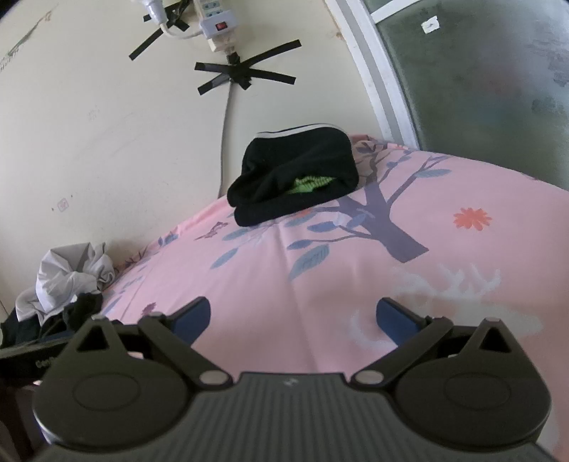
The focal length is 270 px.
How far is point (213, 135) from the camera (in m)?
0.495
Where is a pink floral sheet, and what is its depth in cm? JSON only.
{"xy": [465, 241], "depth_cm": 16.2}
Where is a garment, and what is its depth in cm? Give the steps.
Location: (265, 154)
Opposite edges: (229, 187), (351, 149)
Size in the image = √((351 − 229)² + (187 − 149)²) = 128 px
Real size ≈ 18.5 cm
Depth = focal length × real size / size in the image = 270 × 18.5 / 128 = 39.0 cm
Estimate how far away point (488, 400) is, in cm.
3.8
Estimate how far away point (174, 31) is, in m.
0.385
